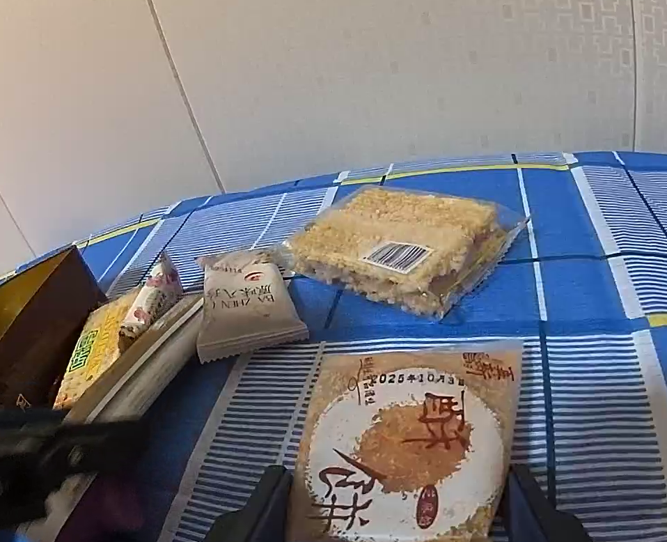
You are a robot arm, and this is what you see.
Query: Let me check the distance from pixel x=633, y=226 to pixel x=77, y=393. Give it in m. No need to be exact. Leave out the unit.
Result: 0.31
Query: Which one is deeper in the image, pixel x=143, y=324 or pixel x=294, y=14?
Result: pixel x=294, y=14
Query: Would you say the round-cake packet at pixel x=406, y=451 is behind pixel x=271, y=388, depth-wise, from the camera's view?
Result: nope
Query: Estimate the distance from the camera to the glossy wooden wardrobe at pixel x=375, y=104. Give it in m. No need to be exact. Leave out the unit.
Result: not in view
